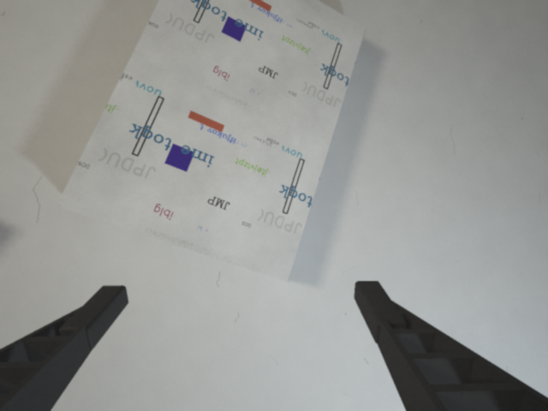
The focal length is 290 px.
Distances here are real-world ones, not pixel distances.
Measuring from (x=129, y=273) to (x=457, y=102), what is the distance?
0.361 m

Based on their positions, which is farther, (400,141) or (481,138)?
(481,138)

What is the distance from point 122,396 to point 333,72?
29.3 centimetres

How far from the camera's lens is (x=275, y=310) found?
9.20 inches

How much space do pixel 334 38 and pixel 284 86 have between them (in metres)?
0.068

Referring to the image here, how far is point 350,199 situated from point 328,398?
0.168 meters

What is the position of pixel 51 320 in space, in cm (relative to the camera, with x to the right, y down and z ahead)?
(-14.7, 7.6, 19.1)

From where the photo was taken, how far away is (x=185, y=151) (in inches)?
8.07

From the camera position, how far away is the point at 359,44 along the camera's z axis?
0.259 meters

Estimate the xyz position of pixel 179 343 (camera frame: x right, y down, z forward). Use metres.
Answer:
(-0.069, 0.101, 0.211)

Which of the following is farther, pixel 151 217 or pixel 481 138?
pixel 481 138

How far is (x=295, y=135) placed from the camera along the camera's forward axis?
23.1 centimetres

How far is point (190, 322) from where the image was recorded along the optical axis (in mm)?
215

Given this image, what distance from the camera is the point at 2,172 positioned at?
0.633 feet

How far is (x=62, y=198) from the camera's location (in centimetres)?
18.0

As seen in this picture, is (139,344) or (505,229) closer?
(139,344)

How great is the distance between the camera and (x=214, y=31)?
0.727 ft

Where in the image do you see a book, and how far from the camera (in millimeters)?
[221,128], 214 millimeters
